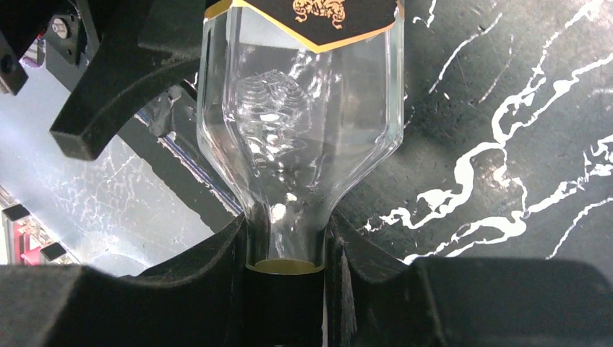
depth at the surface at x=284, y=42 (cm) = 10.6
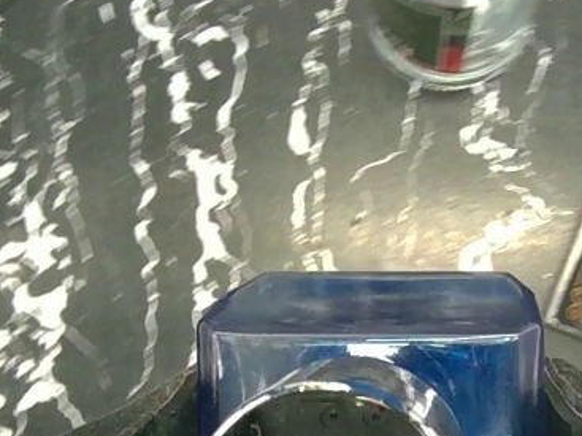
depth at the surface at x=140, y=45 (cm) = 43.2
